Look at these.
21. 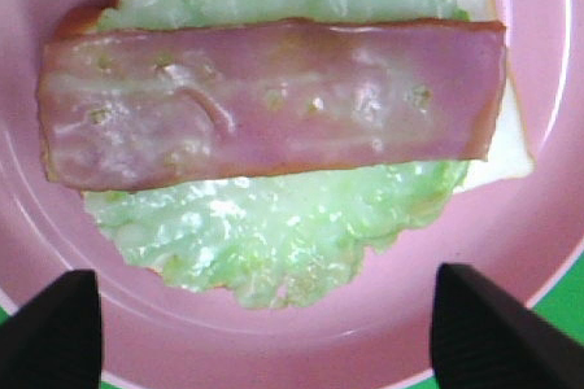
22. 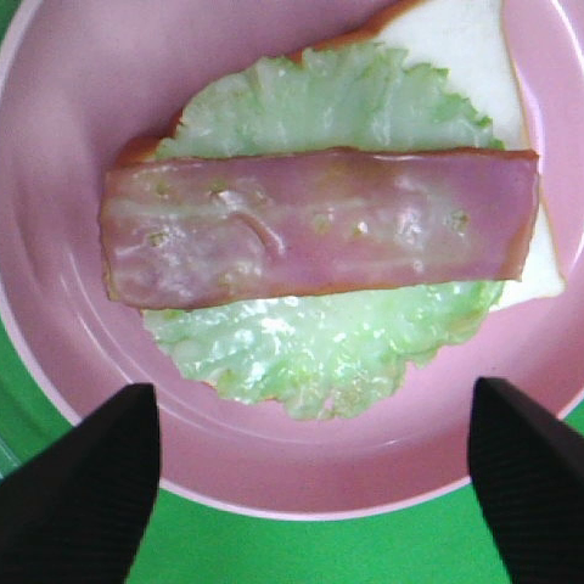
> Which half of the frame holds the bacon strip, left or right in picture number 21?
left
